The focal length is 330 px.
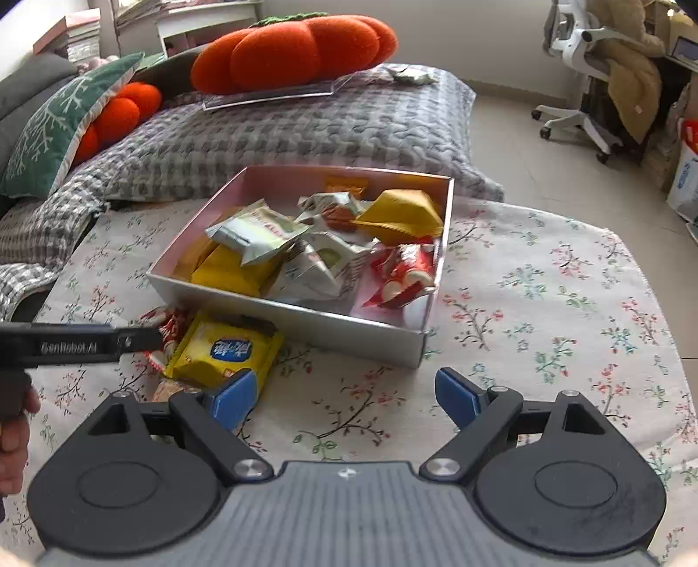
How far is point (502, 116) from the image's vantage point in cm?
149.5

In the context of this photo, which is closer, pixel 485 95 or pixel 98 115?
pixel 98 115

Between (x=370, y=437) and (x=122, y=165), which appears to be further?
(x=122, y=165)

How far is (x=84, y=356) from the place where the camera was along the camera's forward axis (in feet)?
0.47

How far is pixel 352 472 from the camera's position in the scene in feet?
0.18

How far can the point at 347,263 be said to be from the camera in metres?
0.25

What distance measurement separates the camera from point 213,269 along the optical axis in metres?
0.26

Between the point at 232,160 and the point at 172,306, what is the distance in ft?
0.72

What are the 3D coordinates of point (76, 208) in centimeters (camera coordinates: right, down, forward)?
(-43.1, -12.5, 37.4)

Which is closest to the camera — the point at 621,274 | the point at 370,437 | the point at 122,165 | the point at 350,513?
the point at 350,513

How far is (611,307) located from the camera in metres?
0.25

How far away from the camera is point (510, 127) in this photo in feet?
4.53

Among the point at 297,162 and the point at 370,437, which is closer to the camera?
the point at 370,437

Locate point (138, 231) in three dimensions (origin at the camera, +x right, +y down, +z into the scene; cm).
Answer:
(-29.8, -7.7, 39.2)

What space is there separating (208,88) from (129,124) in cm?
27.6

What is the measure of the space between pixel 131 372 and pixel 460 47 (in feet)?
7.42

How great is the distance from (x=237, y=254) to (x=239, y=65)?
34.2cm

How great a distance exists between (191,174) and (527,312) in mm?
452

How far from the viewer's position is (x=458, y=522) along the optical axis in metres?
0.04

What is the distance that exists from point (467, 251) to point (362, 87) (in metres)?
0.39

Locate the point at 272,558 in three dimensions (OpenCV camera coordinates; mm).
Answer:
(-11, 39, 33)

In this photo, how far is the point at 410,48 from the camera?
1.65m

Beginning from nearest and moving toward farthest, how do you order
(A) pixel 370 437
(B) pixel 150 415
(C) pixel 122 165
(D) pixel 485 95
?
(B) pixel 150 415 → (A) pixel 370 437 → (C) pixel 122 165 → (D) pixel 485 95
